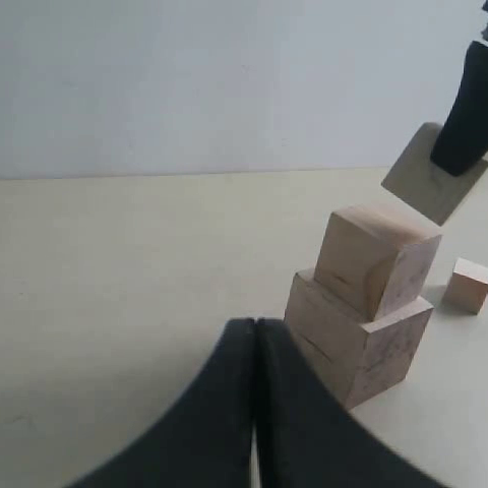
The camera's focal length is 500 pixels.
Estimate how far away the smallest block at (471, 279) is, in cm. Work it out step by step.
Actual size ~ 5.0 cm
Edges: (461, 307), (477, 264)
Size in pixels = sqrt((477 - 461)**2 + (307 - 264)**2) = 46 px
Depth = focal length * actual size / size in pixels = 500 * 5.0 / 46 = 54.3 cm
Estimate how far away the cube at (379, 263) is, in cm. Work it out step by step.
Actual size ~ 8.2 cm
Edges: (323, 242), (424, 280)
Size in pixels = sqrt((424 - 323)**2 + (280 - 242)**2) = 108 px
Depth = focal length * actual size / size in pixels = 500 * 8.2 / 108 = 38.0 cm
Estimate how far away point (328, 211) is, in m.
0.724
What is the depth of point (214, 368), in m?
0.090
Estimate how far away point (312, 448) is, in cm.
6.7
